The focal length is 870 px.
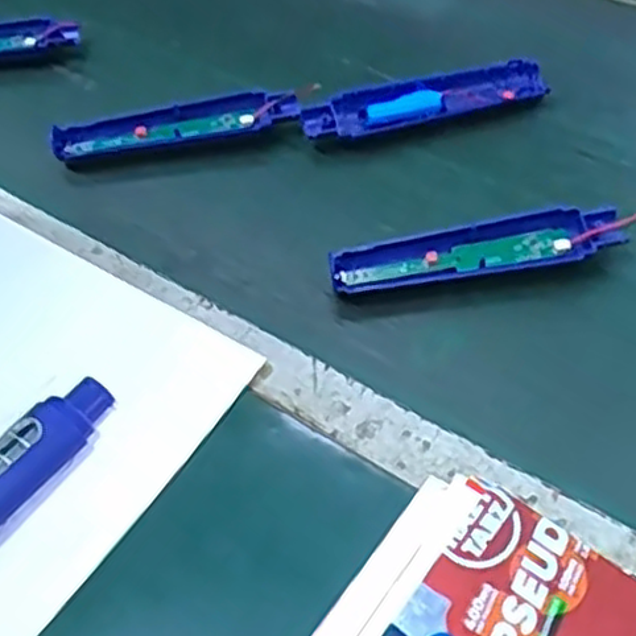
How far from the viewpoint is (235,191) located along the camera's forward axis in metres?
0.602

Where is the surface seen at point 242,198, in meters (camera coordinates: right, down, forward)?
(-0.052, -0.082, 0.599)

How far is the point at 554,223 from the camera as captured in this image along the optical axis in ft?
1.736

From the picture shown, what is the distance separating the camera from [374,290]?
0.530m

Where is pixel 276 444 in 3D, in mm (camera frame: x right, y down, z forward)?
(-22, 67, 464)

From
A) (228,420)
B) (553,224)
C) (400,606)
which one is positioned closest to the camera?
(400,606)

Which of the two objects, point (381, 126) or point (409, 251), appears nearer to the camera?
point (409, 251)

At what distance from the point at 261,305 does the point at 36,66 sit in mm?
313

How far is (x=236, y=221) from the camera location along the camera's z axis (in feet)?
1.929

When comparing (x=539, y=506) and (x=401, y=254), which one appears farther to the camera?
(x=401, y=254)

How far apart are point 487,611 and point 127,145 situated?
404 mm

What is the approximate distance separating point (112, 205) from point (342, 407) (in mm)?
239

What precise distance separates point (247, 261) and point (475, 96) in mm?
203

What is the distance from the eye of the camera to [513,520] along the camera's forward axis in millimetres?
407

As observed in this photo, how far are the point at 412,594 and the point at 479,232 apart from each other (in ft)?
0.747

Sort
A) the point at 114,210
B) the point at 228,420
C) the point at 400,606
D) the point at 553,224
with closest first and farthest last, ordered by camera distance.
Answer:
the point at 400,606
the point at 228,420
the point at 553,224
the point at 114,210

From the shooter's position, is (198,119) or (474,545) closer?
(474,545)

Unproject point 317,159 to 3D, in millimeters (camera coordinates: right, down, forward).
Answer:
(-1, -112, 619)

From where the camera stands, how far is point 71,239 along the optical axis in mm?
567

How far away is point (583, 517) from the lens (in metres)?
0.429

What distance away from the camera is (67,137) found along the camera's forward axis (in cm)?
62.0

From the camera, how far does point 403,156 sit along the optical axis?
61.6 centimetres
